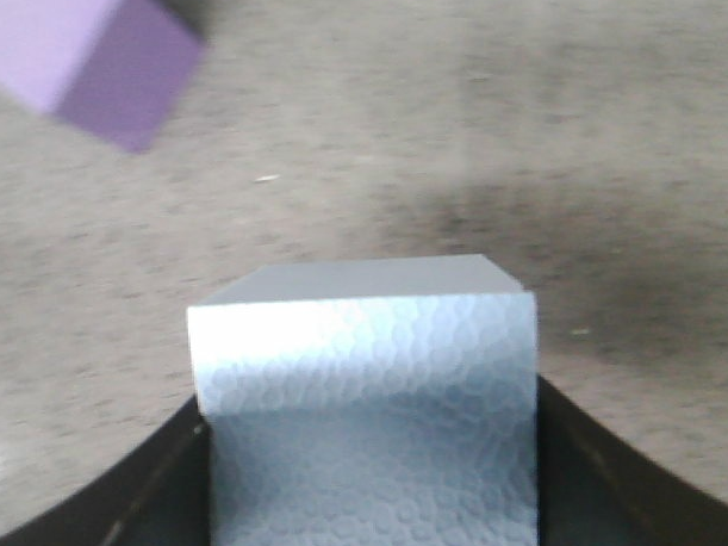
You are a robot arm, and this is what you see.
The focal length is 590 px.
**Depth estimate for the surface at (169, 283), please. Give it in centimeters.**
Somewhere near 26.2 cm.

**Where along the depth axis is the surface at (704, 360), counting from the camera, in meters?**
Estimated at 0.224 m.

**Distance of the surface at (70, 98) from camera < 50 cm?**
yes

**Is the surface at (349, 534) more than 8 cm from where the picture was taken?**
yes

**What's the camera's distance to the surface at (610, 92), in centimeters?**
Its depth is about 23.6 cm.

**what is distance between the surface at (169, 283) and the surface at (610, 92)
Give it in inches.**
My estimate is 8.0 in.

